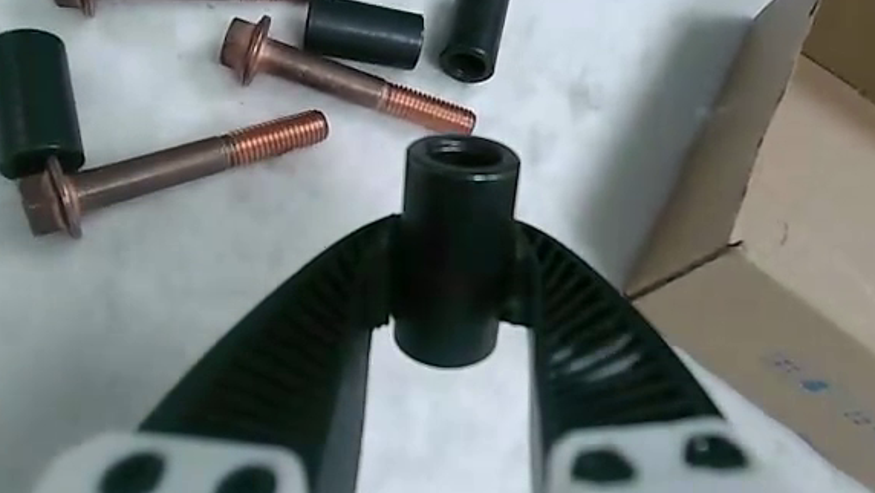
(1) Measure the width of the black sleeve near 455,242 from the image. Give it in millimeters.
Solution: 24 mm
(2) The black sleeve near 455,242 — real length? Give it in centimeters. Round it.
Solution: 4 cm
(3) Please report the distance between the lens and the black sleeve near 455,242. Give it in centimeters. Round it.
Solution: 12 cm
